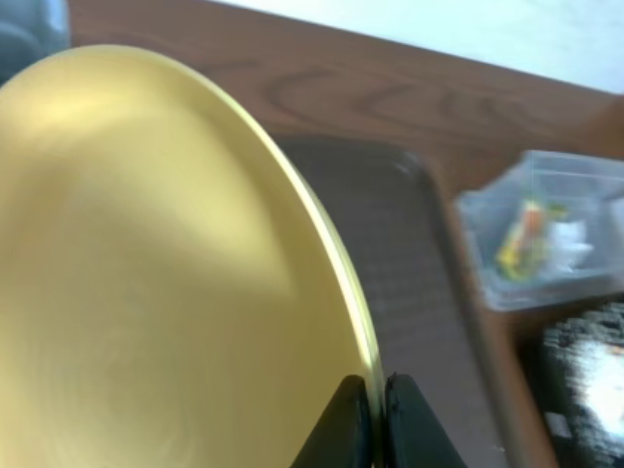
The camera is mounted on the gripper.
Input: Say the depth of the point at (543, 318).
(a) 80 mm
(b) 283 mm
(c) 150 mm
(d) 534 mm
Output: (d) 534 mm
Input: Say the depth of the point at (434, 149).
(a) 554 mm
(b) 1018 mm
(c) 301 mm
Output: (a) 554 mm
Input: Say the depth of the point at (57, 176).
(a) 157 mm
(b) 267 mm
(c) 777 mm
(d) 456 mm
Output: (a) 157 mm
